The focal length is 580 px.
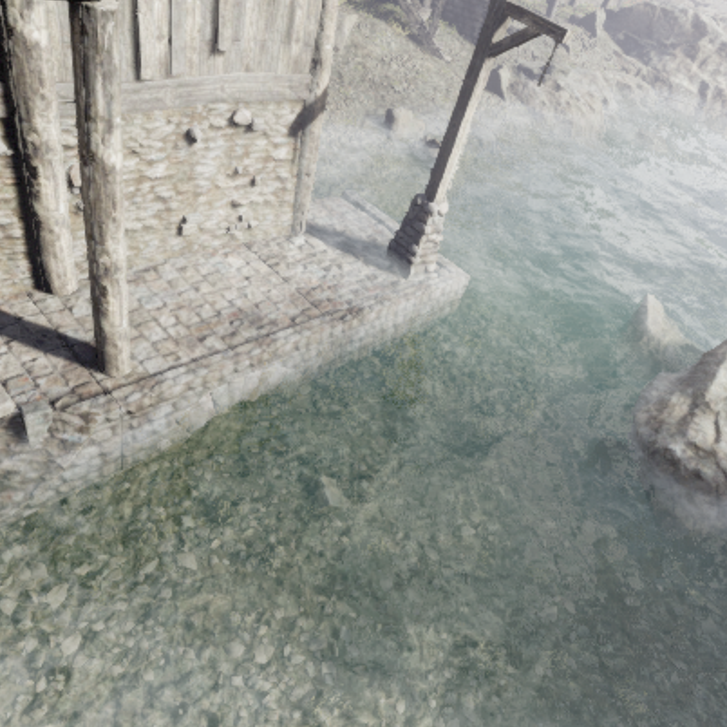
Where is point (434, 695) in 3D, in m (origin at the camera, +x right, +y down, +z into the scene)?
(0.90, 4.16, 7.08)

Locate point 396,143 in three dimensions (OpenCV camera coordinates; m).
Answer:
(1.01, -6.46, 17.36)

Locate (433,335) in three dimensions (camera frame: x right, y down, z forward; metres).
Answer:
(1.48, -0.56, 12.24)

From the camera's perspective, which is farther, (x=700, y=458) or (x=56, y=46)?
(x=700, y=458)

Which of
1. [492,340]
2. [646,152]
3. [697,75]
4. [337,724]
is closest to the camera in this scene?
[337,724]

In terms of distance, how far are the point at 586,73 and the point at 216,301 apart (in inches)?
881

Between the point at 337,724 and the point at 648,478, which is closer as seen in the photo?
the point at 337,724

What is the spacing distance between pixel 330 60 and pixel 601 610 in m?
9.95

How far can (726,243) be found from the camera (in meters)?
19.8

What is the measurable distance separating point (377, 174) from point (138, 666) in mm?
13112

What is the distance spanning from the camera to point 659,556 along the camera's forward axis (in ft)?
30.9

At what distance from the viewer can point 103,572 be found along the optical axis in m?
7.27

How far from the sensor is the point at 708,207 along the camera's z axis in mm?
21680

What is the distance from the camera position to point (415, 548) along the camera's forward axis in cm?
855

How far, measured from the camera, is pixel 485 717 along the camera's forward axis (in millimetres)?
7020

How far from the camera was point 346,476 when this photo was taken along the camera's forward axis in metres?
9.19

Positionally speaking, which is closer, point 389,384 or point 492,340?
point 389,384

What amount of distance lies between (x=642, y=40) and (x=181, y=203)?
93.3ft

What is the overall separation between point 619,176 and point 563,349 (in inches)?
444

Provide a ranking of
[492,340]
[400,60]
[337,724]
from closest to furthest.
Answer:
[337,724]
[492,340]
[400,60]

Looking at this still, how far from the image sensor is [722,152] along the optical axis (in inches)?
1054

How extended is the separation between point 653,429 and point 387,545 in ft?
16.5

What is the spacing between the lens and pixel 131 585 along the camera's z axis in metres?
7.24
